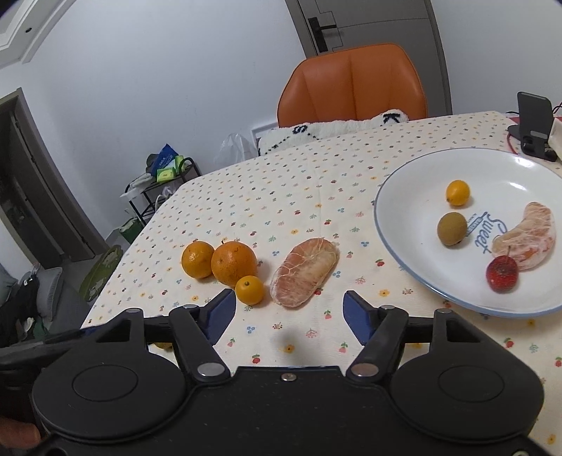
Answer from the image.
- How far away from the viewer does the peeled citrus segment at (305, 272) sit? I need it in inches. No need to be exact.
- 8 inches
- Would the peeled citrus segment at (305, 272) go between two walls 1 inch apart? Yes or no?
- No
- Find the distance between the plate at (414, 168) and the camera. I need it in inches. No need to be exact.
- 9 inches
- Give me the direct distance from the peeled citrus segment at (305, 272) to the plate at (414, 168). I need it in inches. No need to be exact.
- 6 inches
